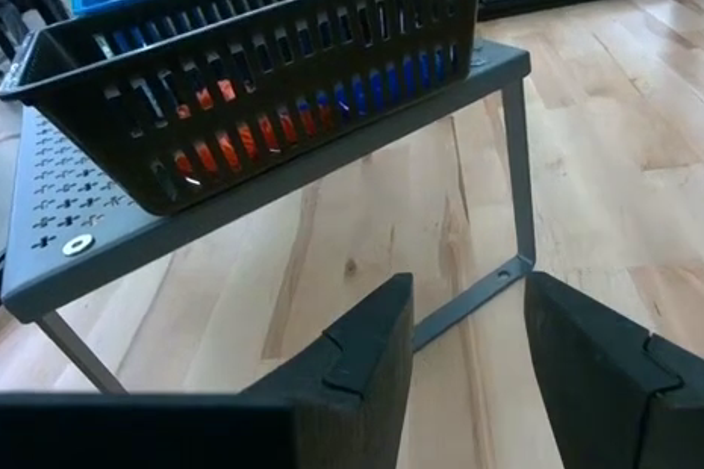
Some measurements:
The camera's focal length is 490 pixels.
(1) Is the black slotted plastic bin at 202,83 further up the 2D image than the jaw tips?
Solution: yes
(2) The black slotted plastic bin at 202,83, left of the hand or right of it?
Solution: left
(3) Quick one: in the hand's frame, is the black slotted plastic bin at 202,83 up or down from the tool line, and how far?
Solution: 3.9 cm up
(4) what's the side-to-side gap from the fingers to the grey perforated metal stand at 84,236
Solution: 12.4 cm left
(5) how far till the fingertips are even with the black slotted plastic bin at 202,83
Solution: 5.5 cm
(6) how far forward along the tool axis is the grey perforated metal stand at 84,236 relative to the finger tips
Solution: 5.0 cm
